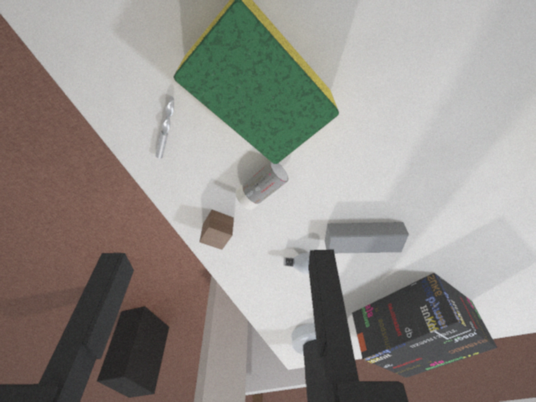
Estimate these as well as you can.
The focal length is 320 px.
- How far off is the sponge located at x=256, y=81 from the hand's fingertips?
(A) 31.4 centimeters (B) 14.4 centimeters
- B
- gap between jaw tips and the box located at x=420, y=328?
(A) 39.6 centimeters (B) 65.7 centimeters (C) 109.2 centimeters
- A
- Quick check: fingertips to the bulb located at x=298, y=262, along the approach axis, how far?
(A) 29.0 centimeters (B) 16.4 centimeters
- B
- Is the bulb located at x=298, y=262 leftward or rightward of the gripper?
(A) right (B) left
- A
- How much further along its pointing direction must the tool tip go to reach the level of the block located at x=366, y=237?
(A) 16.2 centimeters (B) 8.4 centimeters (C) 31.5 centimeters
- A
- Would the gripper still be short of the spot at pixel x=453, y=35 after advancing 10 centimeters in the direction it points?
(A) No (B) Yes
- B
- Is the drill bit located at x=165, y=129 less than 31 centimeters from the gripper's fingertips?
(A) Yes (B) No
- A
